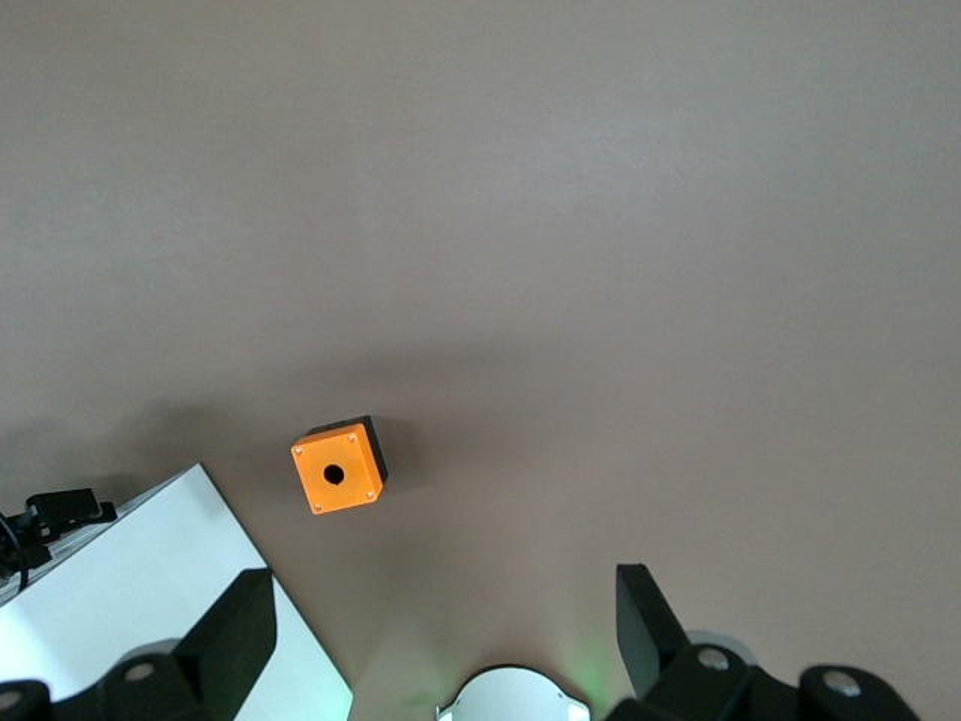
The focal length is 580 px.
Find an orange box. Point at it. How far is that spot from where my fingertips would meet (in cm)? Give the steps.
Where the fingertips would meet: at (445, 574), depth ~ 16.4 cm
Orange box: at (338, 458), depth ~ 59.4 cm
Forward = object depth - fingertip depth = 59.4 - 16.4 = 43.0 cm
Right of the fingertips ~ -13.8 cm
Down from the fingertips ~ 3.8 cm
Total distance = sqrt(forward**2 + right**2 + down**2) = sqrt(43.0**2 + (-13.8)**2 + 3.8**2) = 45.3 cm
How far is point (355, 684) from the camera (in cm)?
72.3
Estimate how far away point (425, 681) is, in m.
0.717
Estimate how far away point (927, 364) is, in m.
0.604
